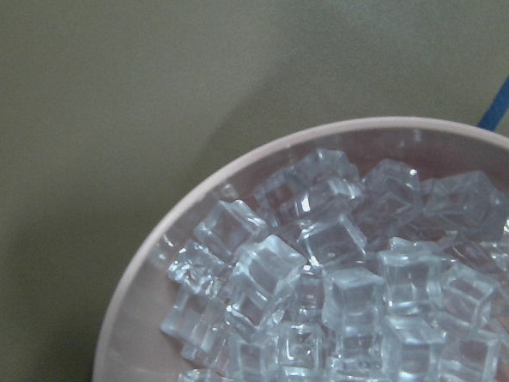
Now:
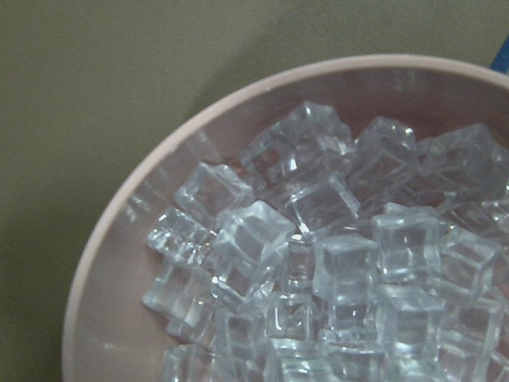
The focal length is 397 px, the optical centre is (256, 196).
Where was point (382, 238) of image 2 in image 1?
[388, 274]
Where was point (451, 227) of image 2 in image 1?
[452, 261]
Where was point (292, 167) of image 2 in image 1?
[305, 208]
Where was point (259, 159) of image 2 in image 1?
[273, 195]
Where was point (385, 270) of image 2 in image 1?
[391, 303]
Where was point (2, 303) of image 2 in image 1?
[22, 323]
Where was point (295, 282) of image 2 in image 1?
[304, 311]
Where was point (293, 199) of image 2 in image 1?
[304, 235]
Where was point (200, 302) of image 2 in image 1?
[214, 328]
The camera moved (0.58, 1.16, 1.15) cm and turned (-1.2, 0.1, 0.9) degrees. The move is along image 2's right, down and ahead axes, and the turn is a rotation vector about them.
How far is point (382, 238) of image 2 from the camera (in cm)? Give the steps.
Same point in image 1: (388, 274)
Lens distortion: small
With the camera's turn undone = (388, 274) rotated by (1.2, -0.1, -0.9) degrees = (388, 263)
Disparity in y = 263 - 238 = 25 px
Pixels from centre = 263 - 196 = 67 px
Depth = (focal length × move down - pixels from centre × move ahead) / disparity = (397 × 1.16 - 67 × 1.15) / 25 = (460.52 - 77.05) / 25 = 383.47 / 25 = 15.3 cm
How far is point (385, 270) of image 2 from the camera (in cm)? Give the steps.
Same point in image 1: (391, 303)
Lens distortion: small
With the camera's turn undone = (391, 303) rotated by (1.2, -0.1, -0.9) degrees = (391, 292)
Disparity in y = 292 - 270 = 22 px
Pixels from centre = 292 - 196 = 96 px
Depth = (focal length × move down - pixels from centre × move ahead) / disparity = (397 × 1.16 - 96 × 1.15) / 22 = (460.52 - 110.4) / 22 = 350.12 / 22 = 15.9 cm
